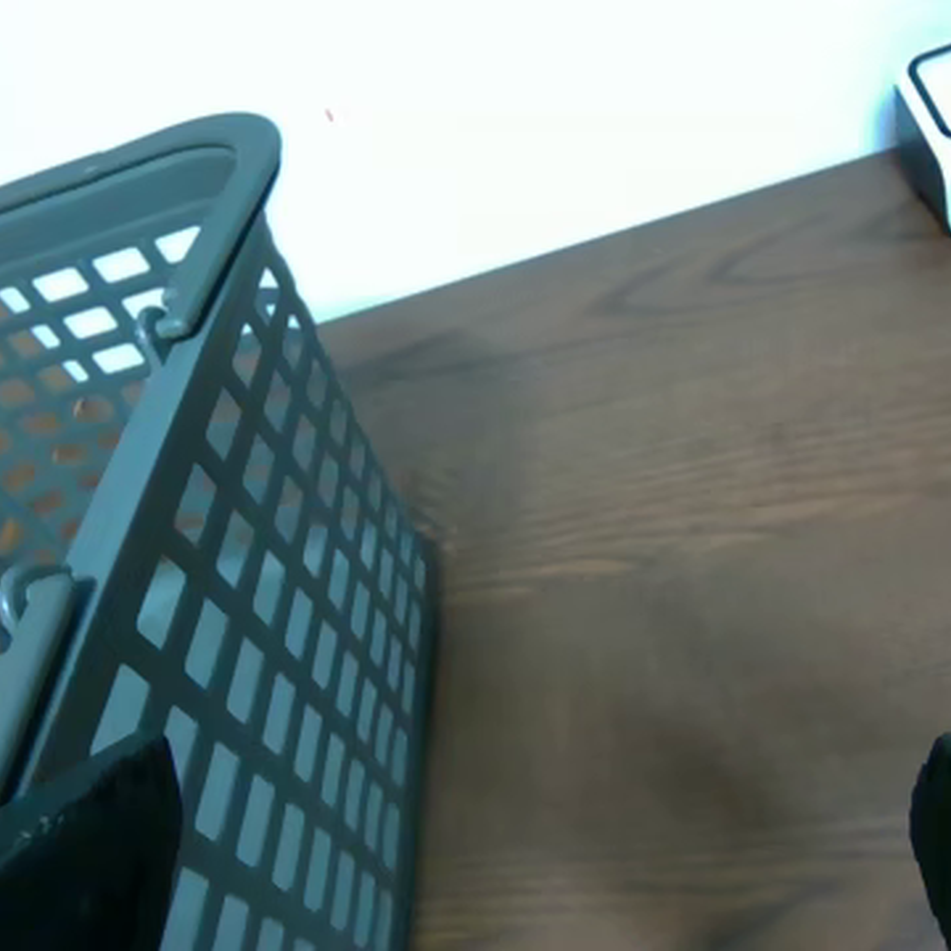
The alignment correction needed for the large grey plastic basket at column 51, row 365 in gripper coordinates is 26.0cm left and 7.3cm down.
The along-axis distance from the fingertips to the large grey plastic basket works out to 35.5cm.
